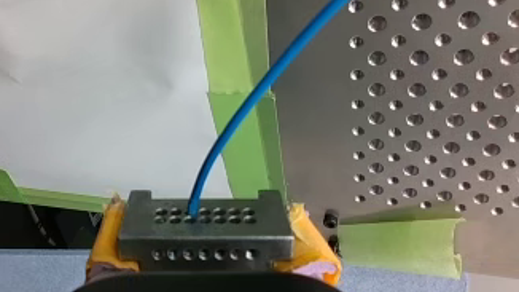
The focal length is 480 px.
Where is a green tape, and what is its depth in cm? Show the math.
Pixel: (398, 246)
Opposite edges: (341, 248), (452, 248)
Size in the image = 452 − 341 = 111 px
True size ≈ 7.4 cm
Depth = focal length × true size / size in the image = 480 × 7.4 / 111 = 32.0 cm
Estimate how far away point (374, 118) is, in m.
0.281
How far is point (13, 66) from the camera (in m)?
0.377
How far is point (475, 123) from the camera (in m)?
0.259
